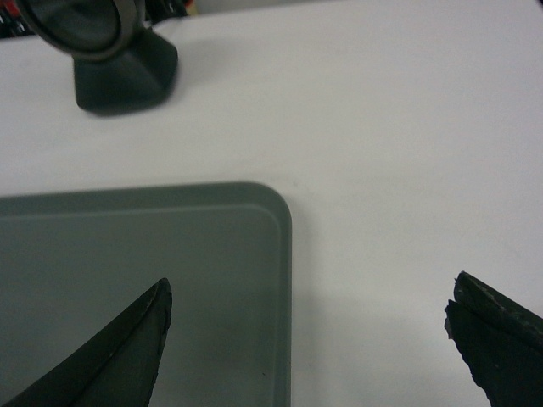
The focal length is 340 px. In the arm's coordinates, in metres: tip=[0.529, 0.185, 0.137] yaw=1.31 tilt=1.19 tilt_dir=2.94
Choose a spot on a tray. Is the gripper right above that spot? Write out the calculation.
Tray: pixel (232, 294)
Going straight down, the gripper lands at: (324, 362)
Gap right in the picture ≈ -0.050 m
Gap up in the picture ≈ 0.036 m
Picture right, in the arm's axes = (cos(yaw), sin(yaw)) = (cos(1.31), sin(1.31)) = (0.258, 0.966)
Picture up, in the arm's axes = (-sin(yaw), cos(yaw)) = (-0.966, 0.258)
Move = gap right · picture right + gap up · picture up = -0.050 · (0.258, 0.966) + 0.036 · (-0.966, 0.258) = (-0.048, -0.039) m
New position = tip + move = (0.529, 0.185) + (-0.048, -0.039) = (0.481, 0.146) m
Distance to move = √((-0.048)² + (-0.039)²) = 0.062 m
Lined up (within 0.02 m)? 0.062 ≥ 0.02, so no
